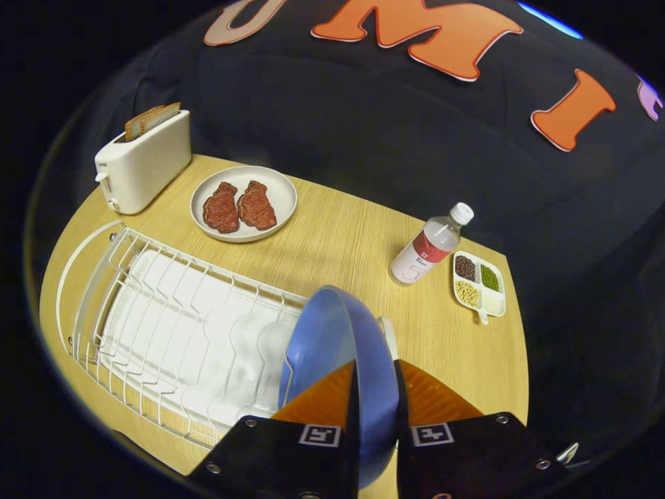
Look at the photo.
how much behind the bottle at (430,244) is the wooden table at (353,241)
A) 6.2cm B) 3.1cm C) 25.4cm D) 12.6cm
D

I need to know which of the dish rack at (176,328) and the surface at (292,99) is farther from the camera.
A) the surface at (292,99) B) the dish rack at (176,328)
A

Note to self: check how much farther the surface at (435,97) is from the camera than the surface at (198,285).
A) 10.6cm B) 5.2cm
B

